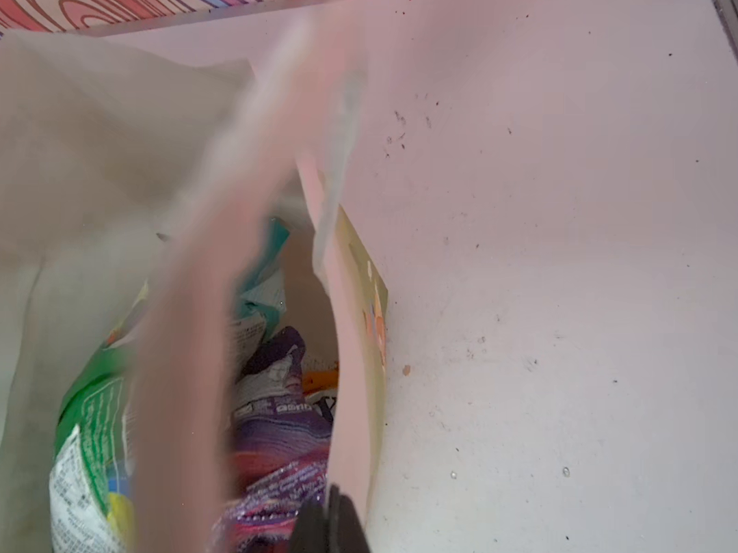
Query: How far is the spot at (x=541, y=392) located from the spot at (x=477, y=528), in centimetres? Round it. Leave out the unit.
Result: 10
Query: Check whether the distance from the camera to the spot at (x=541, y=392) exceeds 20cm.
Result: Yes
Query: What is the depth value of the spot at (x=477, y=528), in centimetres? Round it. Leave out the unit.
Result: 34
